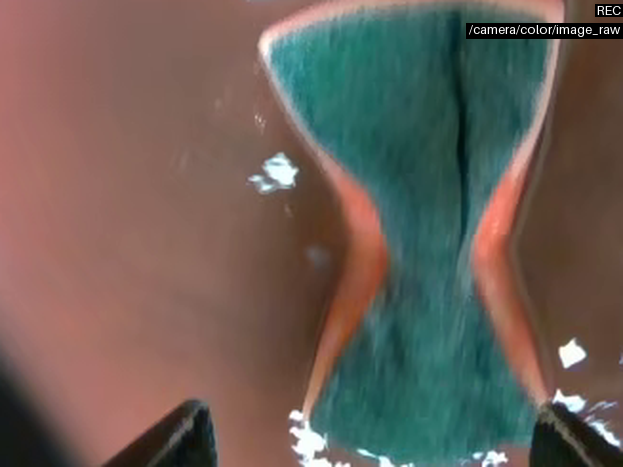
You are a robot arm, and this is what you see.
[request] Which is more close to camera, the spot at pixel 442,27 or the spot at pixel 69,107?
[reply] the spot at pixel 442,27
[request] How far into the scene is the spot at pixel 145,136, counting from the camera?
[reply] approx. 137 mm
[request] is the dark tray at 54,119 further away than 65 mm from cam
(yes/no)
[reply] yes
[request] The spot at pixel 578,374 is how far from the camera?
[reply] approx. 140 mm
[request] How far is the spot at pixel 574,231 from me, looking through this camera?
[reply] approx. 129 mm
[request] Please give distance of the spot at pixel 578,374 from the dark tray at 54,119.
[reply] approx. 132 mm
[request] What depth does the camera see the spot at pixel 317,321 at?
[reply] approx. 146 mm
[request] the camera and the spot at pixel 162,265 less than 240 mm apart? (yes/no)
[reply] yes
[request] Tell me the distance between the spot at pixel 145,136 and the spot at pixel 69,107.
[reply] approx. 17 mm
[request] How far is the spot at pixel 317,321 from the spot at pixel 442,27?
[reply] approx. 71 mm
